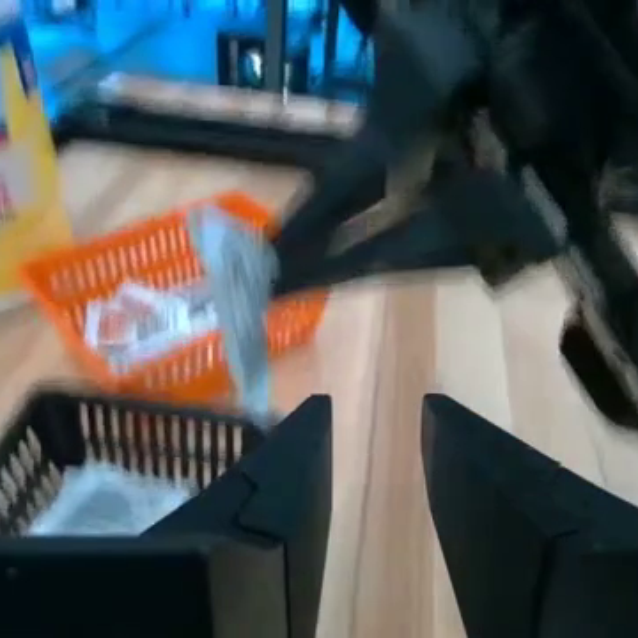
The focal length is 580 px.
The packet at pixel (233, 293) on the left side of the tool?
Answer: Yes
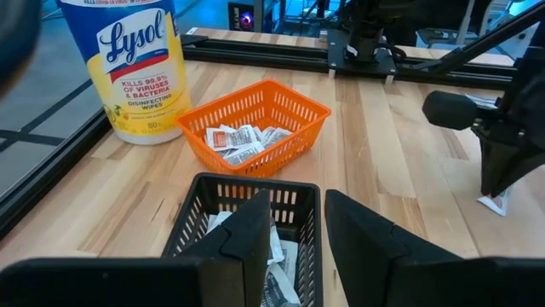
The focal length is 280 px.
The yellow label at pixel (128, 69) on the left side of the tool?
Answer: Yes
